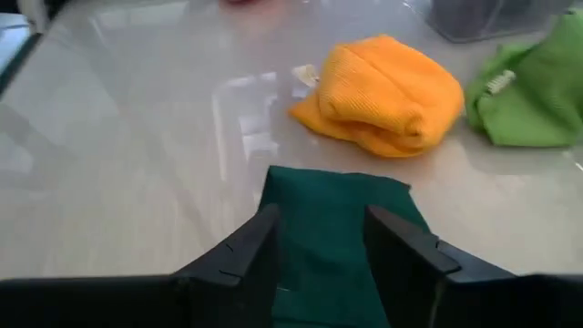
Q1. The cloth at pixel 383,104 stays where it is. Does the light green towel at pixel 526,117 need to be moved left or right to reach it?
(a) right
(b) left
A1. (b)

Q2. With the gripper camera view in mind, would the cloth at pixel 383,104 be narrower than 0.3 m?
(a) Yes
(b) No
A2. (a)

